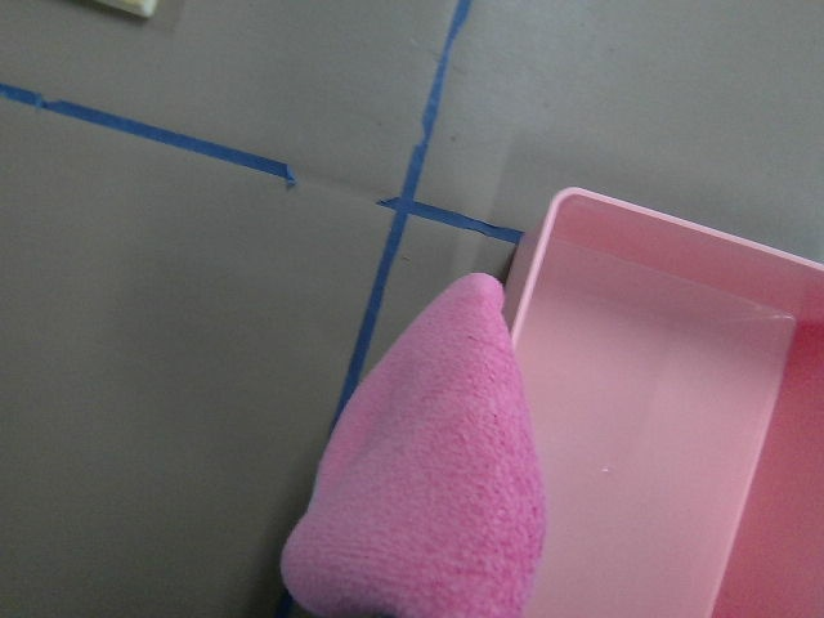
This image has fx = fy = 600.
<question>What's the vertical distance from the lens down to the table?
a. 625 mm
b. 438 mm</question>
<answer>b.</answer>
